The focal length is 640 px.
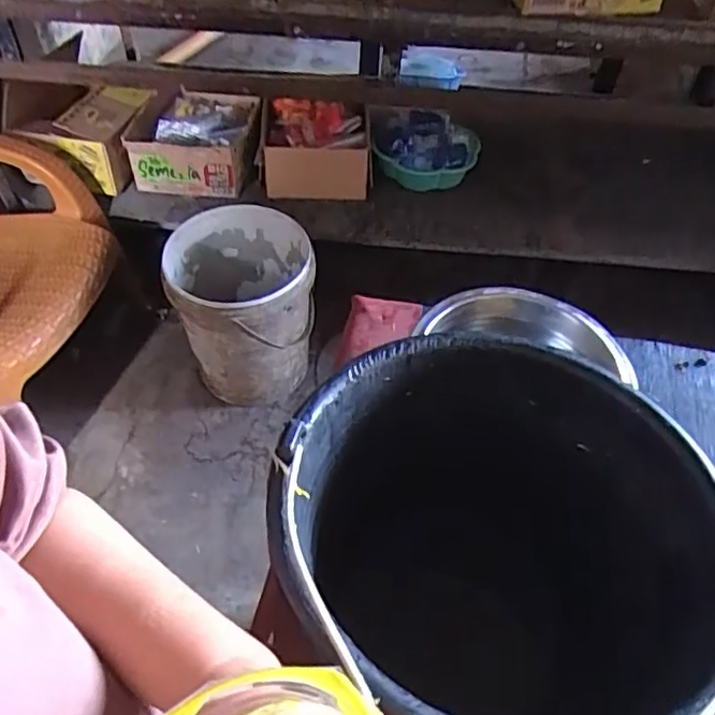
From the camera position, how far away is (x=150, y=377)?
148.0 centimetres

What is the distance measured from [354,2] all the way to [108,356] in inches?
38.87

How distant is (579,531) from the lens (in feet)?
1.668

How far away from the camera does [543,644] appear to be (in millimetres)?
533

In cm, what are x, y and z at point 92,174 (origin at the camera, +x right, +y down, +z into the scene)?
(-59.2, -41.0, 141.6)

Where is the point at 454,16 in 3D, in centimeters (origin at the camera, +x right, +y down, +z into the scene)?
(16.3, -57.1, 106.3)

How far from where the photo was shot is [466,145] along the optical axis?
1.502 meters

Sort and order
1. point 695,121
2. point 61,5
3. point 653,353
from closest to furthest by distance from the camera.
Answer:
point 653,353, point 61,5, point 695,121

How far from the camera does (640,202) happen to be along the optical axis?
1.498 metres

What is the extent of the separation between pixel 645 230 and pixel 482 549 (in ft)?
3.738

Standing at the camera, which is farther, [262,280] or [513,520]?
[262,280]

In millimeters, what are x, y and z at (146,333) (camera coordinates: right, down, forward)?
(-534, -61, 1608)

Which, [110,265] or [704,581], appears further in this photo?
[110,265]

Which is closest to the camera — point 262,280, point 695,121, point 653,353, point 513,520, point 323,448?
point 323,448

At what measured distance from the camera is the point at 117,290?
157.7 cm

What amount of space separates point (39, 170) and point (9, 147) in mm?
87

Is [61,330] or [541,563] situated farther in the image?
[61,330]

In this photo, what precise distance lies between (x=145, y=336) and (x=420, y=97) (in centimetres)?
88.0

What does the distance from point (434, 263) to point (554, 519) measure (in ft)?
4.159

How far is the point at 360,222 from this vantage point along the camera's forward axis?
57.33 inches

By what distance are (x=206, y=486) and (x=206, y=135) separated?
2.573 ft

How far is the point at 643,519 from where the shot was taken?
18.67 inches

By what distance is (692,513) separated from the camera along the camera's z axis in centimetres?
44.8
